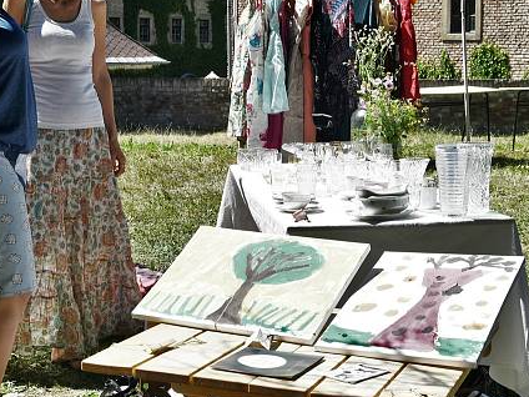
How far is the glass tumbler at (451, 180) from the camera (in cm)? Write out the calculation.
Edges: (450, 143), (452, 215)
Physical span ≈ 28.1 cm
Apparent span = sqrt((452 - 450)^2 + (215 - 143)^2) = 72 px
Focal length ≈ 1030 px
Distance = focal length * physical span / apparent span = 1030 * 28.1 / 72 = 402.0 cm
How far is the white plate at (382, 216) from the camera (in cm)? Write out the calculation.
Edges: (350, 212), (415, 212)
Physical span ≈ 25.5 cm
Apparent span = 415 - 350 = 65 px
Distance = focal length * physical span / apparent span = 1030 * 25.5 / 65 = 404.1 cm
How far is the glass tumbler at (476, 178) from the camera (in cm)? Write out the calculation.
Edges: (475, 142), (481, 214)
Physical span ≈ 28.6 cm
Apparent span = sqrt((481 - 475)^2 + (214 - 142)^2) = 72 px
Distance = focal length * physical span / apparent span = 1030 * 28.6 / 72 = 409.1 cm
